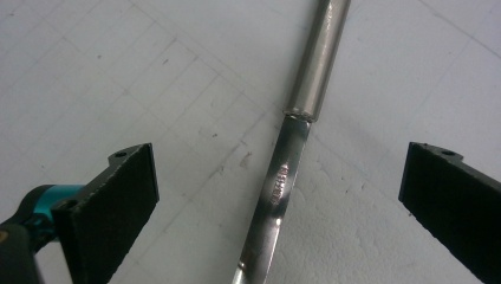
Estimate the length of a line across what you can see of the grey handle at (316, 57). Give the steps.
Actual size ≈ 1.8 cm
Endpoints: (304, 53), (332, 62)
Apparent size = sqrt((332 - 304)^2 + (62 - 53)^2) = 29 px
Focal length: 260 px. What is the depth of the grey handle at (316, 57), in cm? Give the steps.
Distance = focal length * actual size / apparent size = 260 * 1.8 / 29 = 16.1 cm
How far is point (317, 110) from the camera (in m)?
0.152
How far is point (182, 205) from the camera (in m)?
0.155
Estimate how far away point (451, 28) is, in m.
0.173
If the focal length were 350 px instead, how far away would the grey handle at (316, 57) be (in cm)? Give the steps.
Distance = focal length * actual size / apparent size = 350 * 1.8 / 29 = 21.7 cm
